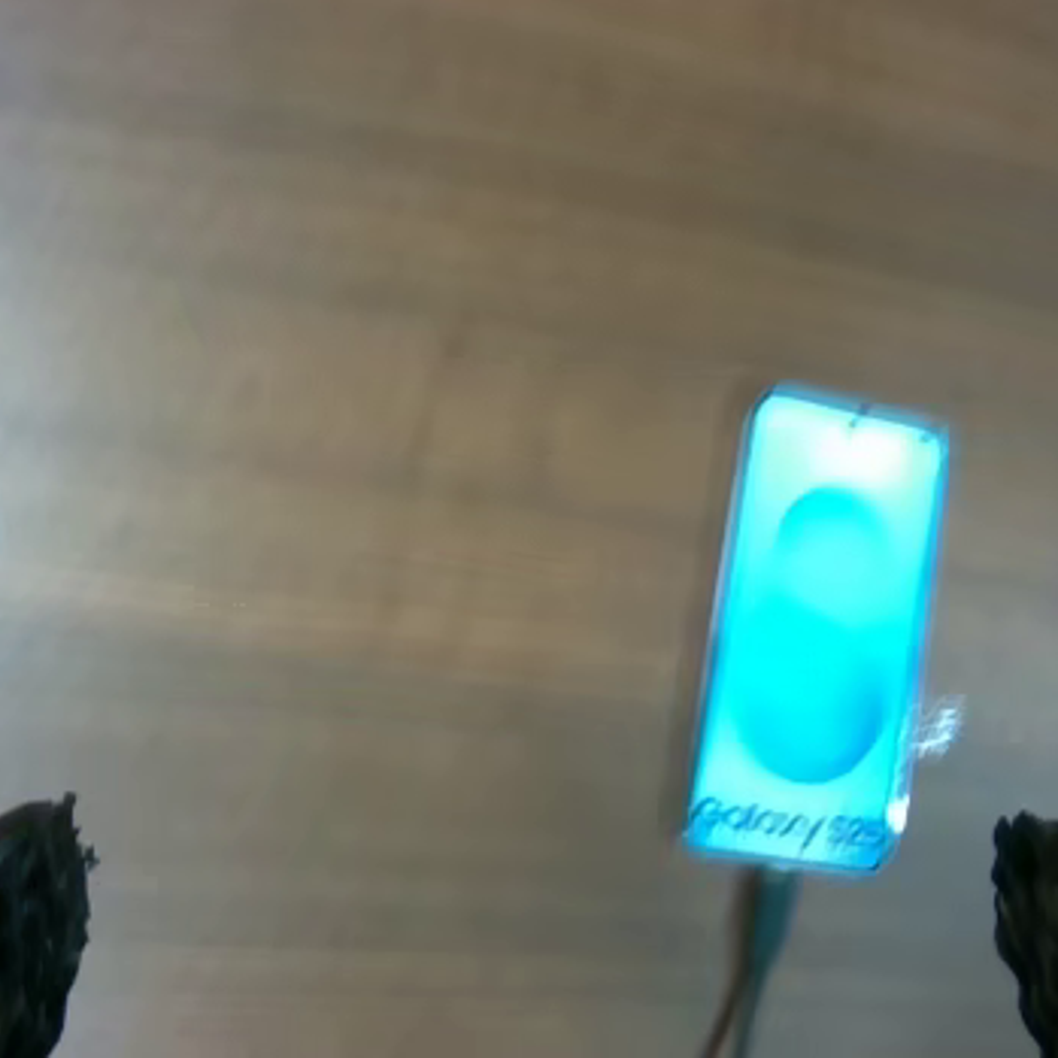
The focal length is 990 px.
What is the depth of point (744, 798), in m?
0.305
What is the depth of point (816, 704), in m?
0.310
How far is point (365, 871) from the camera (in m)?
0.283
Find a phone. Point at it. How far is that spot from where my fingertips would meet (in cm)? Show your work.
Where the fingertips would meet: pixel (552, 864), depth ≈ 9.5 cm
Phone: pixel (798, 783), depth ≈ 30.8 cm
Ahead = object depth - fingertip depth = 30.8 - 9.5 = 21.3 cm
Right of the fingertips ≈ 7.5 cm
Down from the fingertips ≈ 5.0 cm
Straight-line distance = √(ahead² + right² + down²) = √(21.3² + 7.5² + 5.0²) = 23.1 cm
